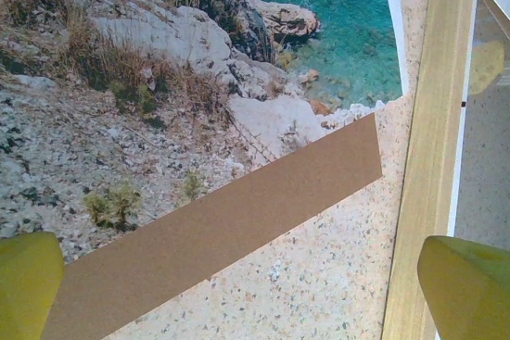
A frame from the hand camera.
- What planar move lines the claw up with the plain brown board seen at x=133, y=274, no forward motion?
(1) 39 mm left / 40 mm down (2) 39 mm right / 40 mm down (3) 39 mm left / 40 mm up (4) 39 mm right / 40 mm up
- 1
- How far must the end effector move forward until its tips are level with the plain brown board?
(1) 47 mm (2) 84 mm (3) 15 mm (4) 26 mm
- 4
